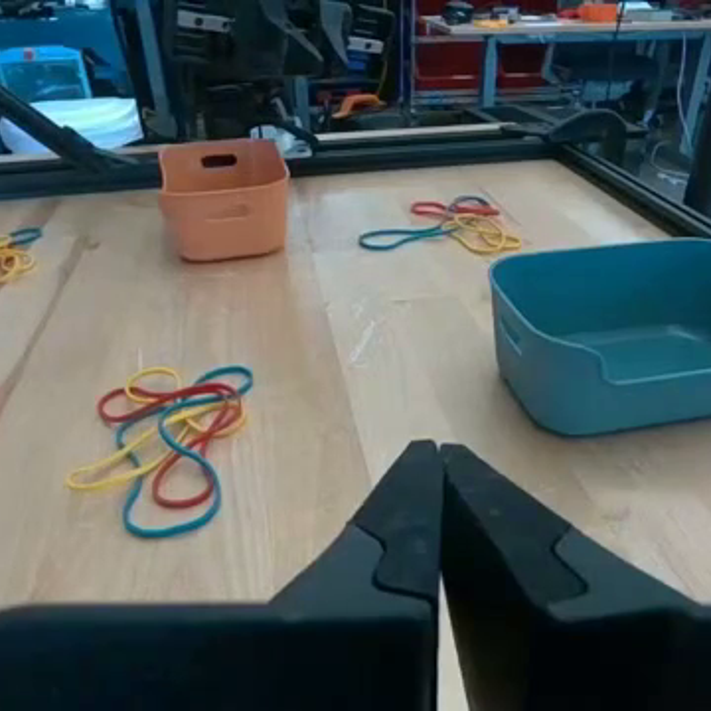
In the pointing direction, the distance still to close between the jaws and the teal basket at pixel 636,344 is 0.27m.
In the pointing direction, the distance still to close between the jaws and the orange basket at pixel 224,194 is 0.39m.
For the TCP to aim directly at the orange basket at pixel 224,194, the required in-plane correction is 0.13m to the left and 0.01m up.
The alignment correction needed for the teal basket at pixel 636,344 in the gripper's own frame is 0.14m to the right and 0.07m down.
